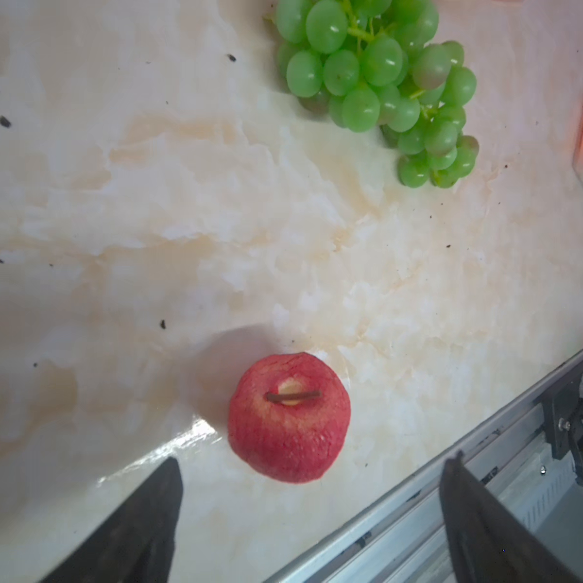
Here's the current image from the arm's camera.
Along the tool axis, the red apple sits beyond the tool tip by 36 mm.
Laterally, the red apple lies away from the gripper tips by 7 mm left.
